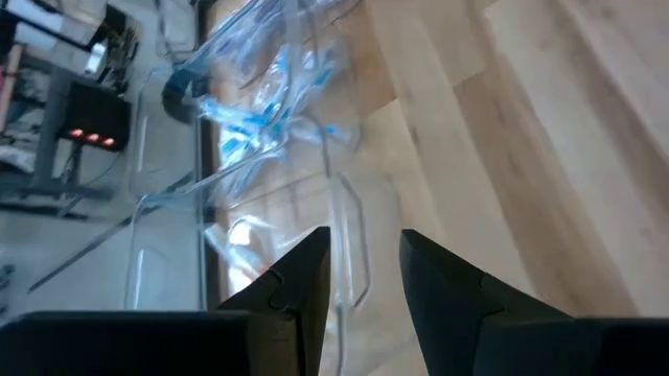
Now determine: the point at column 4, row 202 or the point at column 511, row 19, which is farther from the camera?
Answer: point at column 4, row 202
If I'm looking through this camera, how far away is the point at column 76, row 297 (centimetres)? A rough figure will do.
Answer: 323
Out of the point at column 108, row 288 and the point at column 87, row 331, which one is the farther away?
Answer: point at column 108, row 288
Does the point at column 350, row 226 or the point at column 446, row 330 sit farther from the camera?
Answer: point at column 350, row 226
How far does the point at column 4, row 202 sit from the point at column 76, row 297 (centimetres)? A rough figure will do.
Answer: 122
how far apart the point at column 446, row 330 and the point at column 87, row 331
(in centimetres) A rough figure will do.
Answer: 6
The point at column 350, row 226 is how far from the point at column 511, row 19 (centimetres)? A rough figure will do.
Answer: 21
